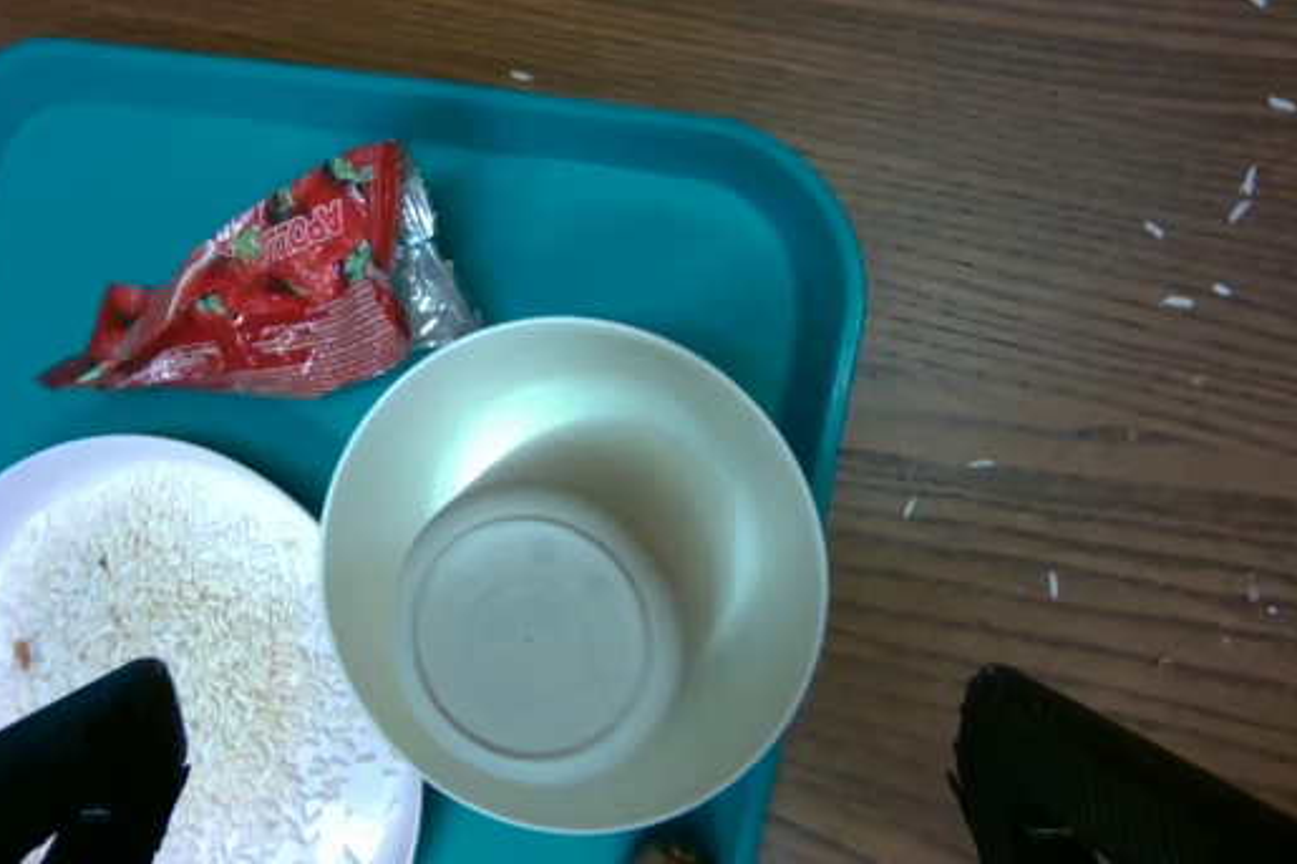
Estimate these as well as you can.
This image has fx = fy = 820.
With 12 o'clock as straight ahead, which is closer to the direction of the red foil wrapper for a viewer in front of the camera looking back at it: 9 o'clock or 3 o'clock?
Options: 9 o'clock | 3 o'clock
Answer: 3 o'clock
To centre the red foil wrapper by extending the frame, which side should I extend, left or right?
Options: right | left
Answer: left
